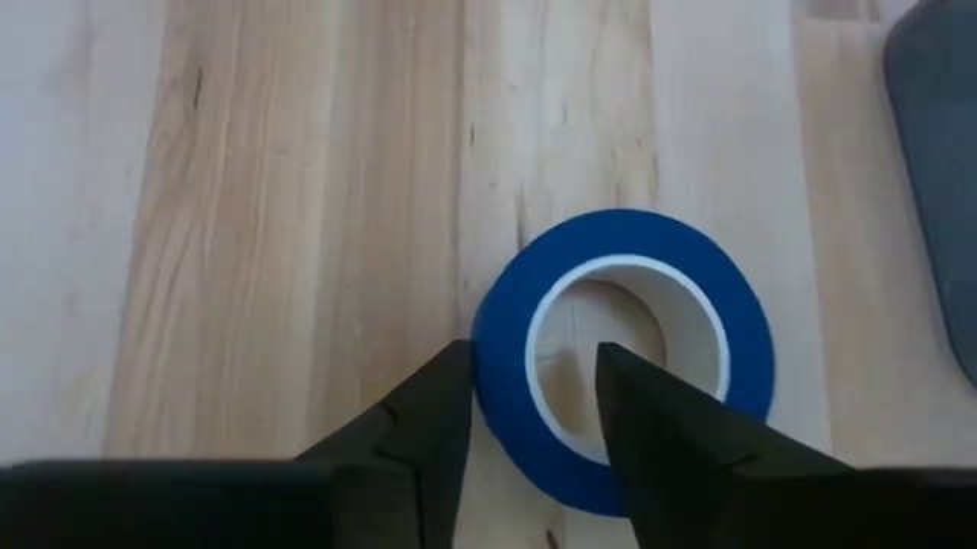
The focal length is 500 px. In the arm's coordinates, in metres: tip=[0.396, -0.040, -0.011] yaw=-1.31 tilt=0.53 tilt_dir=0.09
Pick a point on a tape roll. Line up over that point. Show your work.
Tape roll: at (696, 263)
Going straight down, the gripper lands at: (538, 361)
Offset right in the picture ≈ 0.031 m
Offset up in the picture ≈ 0.021 m
Picture right, in the arm's axes = (cos(yaw), sin(yaw)) = (cos(-1.31), sin(-1.31)) = (0.258, -0.966)
Picture up, in the arm's axes = (-sin(yaw), cos(yaw)) = (0.966, 0.258)
Move = offset right × picture right + offset up × picture up = 0.031 × (0.258, -0.966) + 0.021 × (0.966, 0.258) = (0.028, -0.025) m
New position = tip + move = (0.396, -0.040) + (0.028, -0.025) = (0.424, -0.065) m
Distance to move = √(0.028² + (-0.025)²) = 0.038 m
Lined up before the move (within 0.02 m)? 0.038 ≥ 0.02, so no
